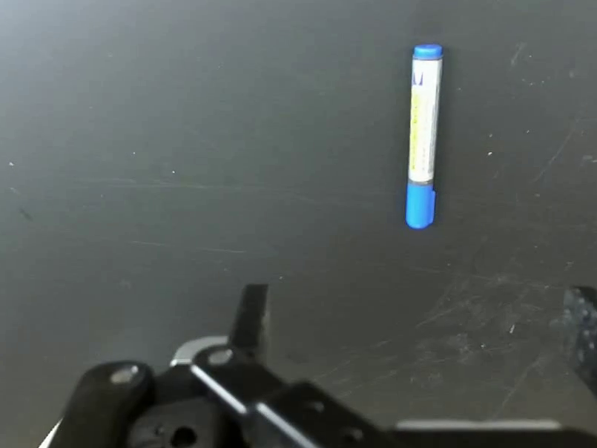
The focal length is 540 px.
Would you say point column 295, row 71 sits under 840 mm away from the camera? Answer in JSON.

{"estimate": true}

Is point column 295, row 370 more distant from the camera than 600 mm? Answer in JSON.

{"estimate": false}

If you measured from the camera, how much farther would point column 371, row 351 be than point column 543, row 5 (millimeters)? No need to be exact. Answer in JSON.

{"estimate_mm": 156}

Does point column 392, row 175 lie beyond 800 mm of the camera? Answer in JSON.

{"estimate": false}

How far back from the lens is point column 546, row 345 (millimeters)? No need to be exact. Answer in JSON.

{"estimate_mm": 449}

